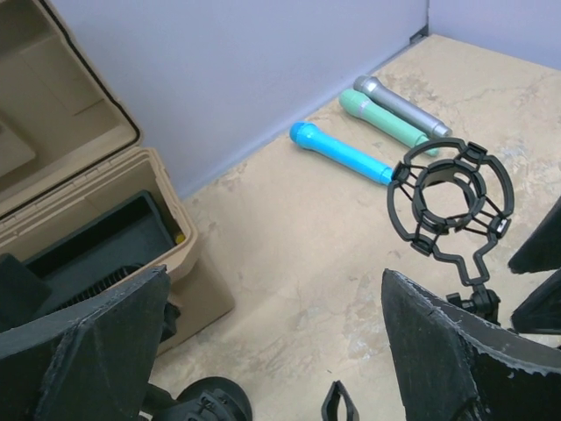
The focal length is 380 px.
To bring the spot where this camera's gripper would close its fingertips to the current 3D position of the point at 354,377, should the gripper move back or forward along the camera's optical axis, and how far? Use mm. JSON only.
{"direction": "forward", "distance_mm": 290}

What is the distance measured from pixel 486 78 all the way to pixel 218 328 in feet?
2.157

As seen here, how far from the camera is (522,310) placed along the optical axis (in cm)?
23.7

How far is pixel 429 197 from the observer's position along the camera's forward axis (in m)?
0.567

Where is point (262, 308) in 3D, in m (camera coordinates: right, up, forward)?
(-0.025, -0.138, 0.534)

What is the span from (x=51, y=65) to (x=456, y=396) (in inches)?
22.24

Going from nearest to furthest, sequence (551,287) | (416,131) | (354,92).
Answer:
1. (551,287)
2. (416,131)
3. (354,92)

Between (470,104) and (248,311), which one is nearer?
(248,311)

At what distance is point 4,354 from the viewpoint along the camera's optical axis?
0.220ft

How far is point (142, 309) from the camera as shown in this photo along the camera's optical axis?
0.121m

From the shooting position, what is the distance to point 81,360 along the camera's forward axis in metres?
0.087

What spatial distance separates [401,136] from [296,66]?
25.6cm

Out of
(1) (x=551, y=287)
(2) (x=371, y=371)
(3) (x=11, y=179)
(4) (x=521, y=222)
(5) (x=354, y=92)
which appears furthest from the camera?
(5) (x=354, y=92)

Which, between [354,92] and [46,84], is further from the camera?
[354,92]

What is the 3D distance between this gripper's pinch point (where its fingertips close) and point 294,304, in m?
0.389

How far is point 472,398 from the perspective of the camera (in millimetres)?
72

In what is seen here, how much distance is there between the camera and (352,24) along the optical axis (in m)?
0.758

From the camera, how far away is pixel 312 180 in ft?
2.182

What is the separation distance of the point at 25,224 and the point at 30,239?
2.3cm

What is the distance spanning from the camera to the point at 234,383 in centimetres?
47.0

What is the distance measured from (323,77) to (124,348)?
766mm

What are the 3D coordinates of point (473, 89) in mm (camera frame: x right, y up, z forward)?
(363, 226, 688)

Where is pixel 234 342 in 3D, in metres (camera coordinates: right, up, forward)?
(-0.062, -0.180, 0.514)

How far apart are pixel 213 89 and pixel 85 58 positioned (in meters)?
0.238

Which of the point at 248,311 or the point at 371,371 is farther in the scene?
the point at 248,311

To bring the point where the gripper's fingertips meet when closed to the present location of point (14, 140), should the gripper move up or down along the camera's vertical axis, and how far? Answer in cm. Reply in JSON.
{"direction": "up", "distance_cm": 11.6}

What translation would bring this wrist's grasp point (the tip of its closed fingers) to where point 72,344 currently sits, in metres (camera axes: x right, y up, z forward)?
(-0.044, -0.004, -0.065)
